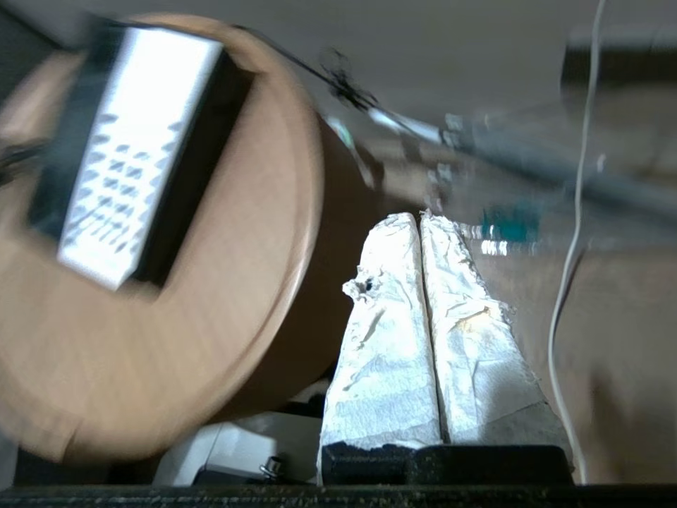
Ranking point (160, 323) and point (15, 155) by distance from the camera, which comes out farther?
1) point (15, 155)
2) point (160, 323)
=> 1
In this photo, does point (101, 37) lie less than 0.74 meters from the point the shot was taken from?
1) Yes
2) No
=> 1
depth from camera for point (345, 254)
1) 0.731 meters
2) 0.393 meters
=> 2
How far away does point (124, 219) sit from the point where this was shot?
1) 0.382 meters
2) 0.216 meters
=> 1
I wonder if point (9, 275) is further away from the camera than point (475, 176).
1) Yes
2) No
=> 2
